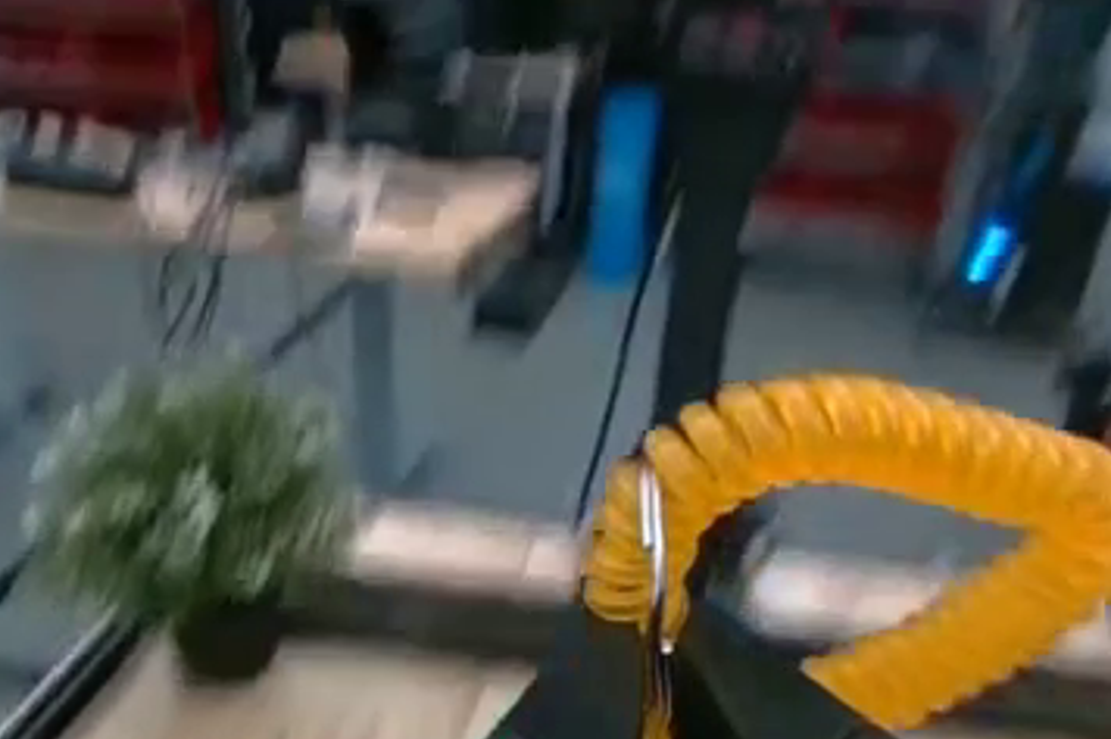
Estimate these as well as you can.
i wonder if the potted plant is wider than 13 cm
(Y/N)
Y
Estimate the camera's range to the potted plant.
56.8 cm from the camera.
